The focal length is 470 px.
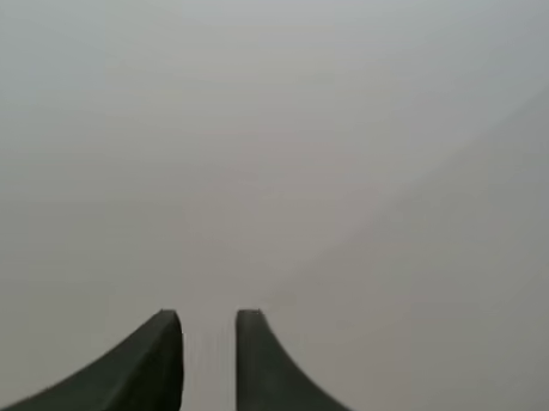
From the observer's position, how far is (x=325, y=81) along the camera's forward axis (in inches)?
13.39

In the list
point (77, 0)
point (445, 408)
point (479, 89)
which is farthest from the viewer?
point (445, 408)

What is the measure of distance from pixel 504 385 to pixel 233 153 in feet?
1.022

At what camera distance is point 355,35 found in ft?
1.090

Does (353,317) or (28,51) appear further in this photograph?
(353,317)

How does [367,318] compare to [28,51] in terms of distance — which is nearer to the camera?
[28,51]

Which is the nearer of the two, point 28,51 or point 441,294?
point 28,51

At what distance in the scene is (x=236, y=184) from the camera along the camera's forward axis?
1.174ft

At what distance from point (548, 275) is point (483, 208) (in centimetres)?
8.4

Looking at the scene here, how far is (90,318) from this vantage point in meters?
0.384

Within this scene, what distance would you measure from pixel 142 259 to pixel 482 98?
29.0 cm

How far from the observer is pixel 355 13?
328 millimetres

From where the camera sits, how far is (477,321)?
39.5 cm

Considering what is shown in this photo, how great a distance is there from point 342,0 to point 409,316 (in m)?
0.255

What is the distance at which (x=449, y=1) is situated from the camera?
32.9cm

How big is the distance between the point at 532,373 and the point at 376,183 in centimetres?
22.6

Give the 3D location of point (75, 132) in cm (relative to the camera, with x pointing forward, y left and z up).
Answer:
(34.3, 14.9, 5.5)

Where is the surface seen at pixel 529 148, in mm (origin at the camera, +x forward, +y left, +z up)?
(359, -195, 44)

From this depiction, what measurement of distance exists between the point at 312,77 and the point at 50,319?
0.957 feet

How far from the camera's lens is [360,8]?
1.074 feet

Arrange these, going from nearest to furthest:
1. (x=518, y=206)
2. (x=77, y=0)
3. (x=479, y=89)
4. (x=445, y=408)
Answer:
(x=77, y=0) → (x=479, y=89) → (x=518, y=206) → (x=445, y=408)

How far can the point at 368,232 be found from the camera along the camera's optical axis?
1.220 feet

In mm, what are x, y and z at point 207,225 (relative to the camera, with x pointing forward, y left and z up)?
(366, 53, -16)
